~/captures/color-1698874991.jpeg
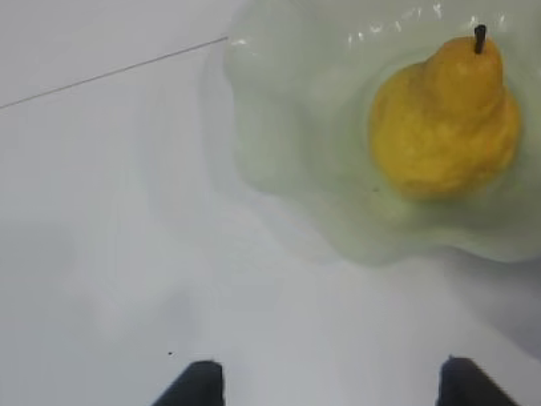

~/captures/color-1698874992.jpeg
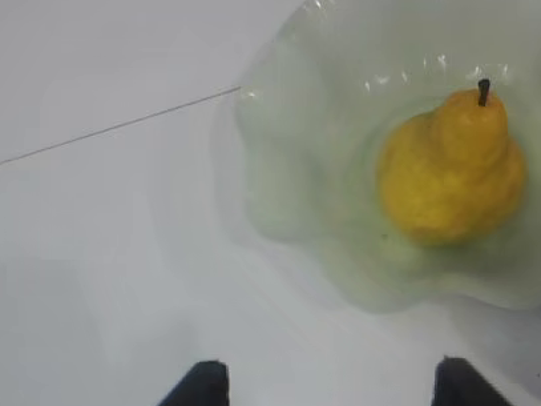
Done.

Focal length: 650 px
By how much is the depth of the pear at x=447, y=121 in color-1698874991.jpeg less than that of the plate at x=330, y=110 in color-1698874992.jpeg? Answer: 3.9 inches
